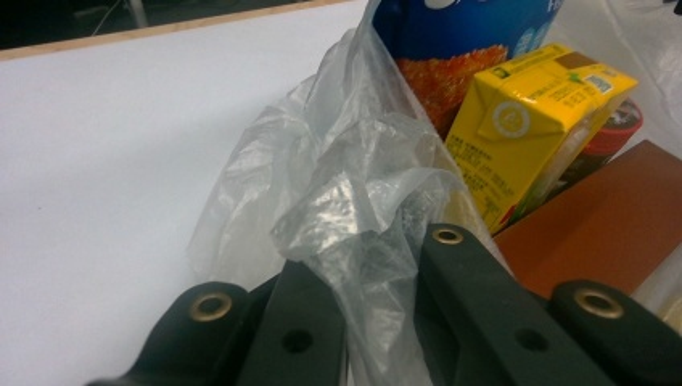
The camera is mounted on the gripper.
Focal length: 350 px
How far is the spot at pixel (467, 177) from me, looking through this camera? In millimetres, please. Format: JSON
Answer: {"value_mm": 160}
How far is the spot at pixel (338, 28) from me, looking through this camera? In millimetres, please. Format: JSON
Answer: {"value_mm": 399}
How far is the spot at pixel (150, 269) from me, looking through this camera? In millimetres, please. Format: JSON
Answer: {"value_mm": 180}
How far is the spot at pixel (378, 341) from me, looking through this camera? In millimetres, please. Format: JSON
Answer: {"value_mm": 70}
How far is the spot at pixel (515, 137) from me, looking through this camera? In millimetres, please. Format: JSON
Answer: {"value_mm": 134}
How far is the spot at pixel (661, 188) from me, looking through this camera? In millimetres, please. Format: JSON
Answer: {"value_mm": 186}
